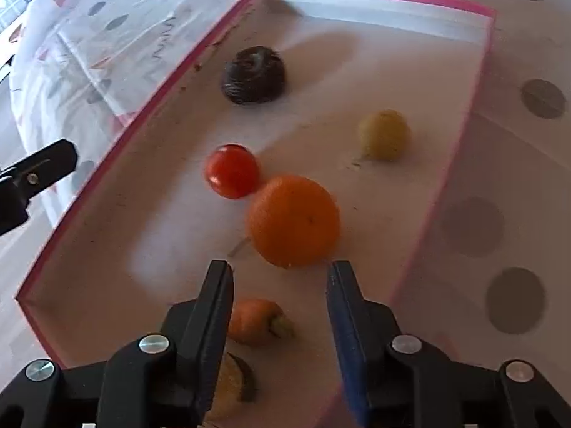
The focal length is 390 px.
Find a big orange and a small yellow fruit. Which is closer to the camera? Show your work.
Big orange: at (292, 218), depth ≈ 15.4 cm
Small yellow fruit: at (382, 134), depth ≈ 17.8 cm
Compare the depths: 15.4 < 17.8
Answer: big orange
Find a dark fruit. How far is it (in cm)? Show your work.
Pixel: (254, 77)
Edge pixels: (222, 78), (285, 72)
Apparent size = sqrt((285 - 222)^2 + (78 - 72)^2) = 63 px
True size ≈ 3.9 cm
Depth = focal length * true size / apparent size = 390 * 3.9 / 63 = 24.1 cm
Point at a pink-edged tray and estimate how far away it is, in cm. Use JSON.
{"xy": [132, 247], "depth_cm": 21.4}
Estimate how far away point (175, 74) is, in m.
0.248
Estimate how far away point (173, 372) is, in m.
0.072
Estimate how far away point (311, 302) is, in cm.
16.5
